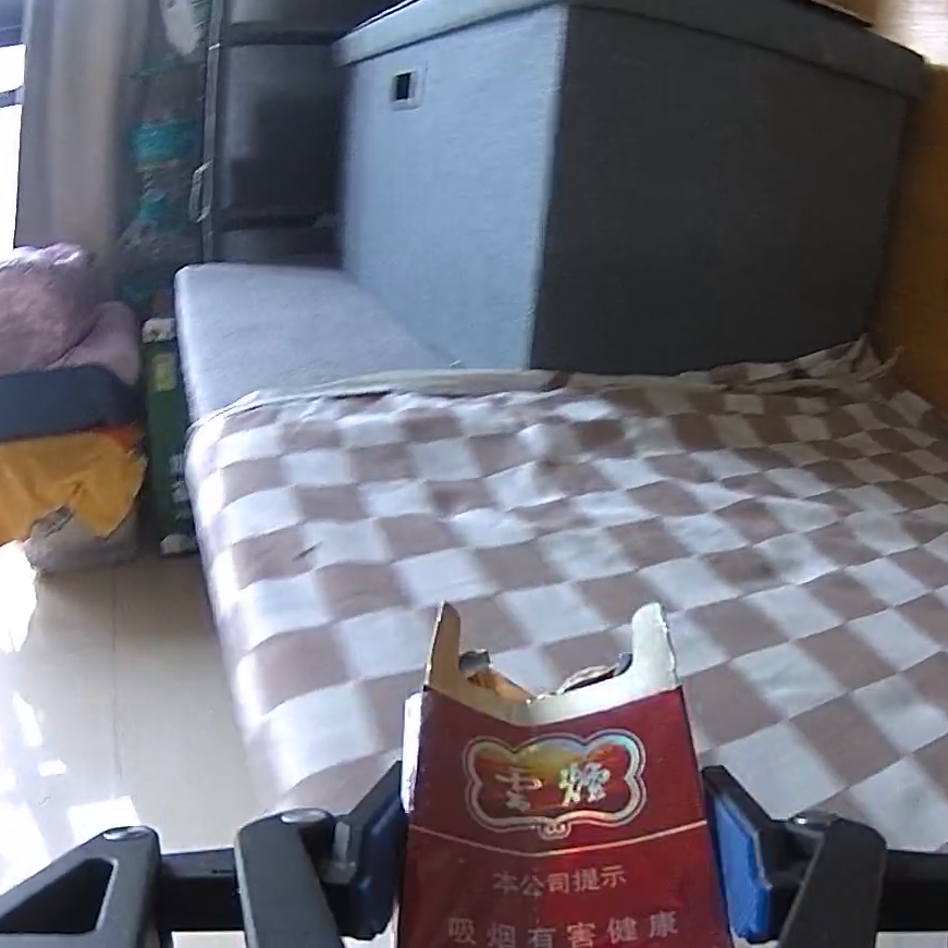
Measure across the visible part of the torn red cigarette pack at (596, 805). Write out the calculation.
Physical size: about 4.7 cm
Edge pixels: (407, 811), (703, 802)
Apparent size = sqrt((703 - 407)^2 + (811 - 802)^2) = 296 px
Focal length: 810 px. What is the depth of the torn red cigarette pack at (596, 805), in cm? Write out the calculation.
Depth = focal length * physical size / apparent size = 810 * 4.7 / 296 = 12.9 cm
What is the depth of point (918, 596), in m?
0.408
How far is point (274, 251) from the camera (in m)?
1.121
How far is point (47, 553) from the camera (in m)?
1.232
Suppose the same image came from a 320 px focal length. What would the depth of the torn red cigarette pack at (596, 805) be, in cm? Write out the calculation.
Depth = focal length * physical size / apparent size = 320 * 4.7 / 296 = 5.1 cm
